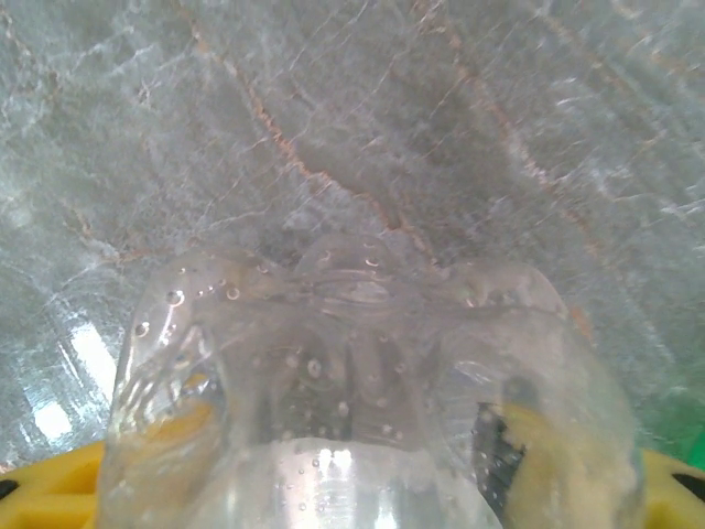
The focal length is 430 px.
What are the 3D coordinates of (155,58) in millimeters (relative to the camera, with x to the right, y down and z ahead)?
(-55, -60, 125)

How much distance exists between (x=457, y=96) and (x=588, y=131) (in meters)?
0.047

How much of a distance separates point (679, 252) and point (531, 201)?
58 millimetres

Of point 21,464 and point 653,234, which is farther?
point 653,234

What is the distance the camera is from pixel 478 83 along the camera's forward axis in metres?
0.138

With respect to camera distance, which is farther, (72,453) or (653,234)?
(653,234)

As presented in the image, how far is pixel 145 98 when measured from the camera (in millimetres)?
124

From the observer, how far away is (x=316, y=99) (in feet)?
0.429

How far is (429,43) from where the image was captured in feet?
0.444

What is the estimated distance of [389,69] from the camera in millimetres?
134

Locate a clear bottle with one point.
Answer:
[364, 375]

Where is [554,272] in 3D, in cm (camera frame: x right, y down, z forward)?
(6.8, 0.2, 14.2)

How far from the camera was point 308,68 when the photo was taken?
0.428 feet

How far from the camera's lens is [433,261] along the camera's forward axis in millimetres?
136

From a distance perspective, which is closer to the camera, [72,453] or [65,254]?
[72,453]

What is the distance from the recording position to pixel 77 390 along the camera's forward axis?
0.399 ft

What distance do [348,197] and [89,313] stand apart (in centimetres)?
8.2

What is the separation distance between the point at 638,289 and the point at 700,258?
0.086 feet
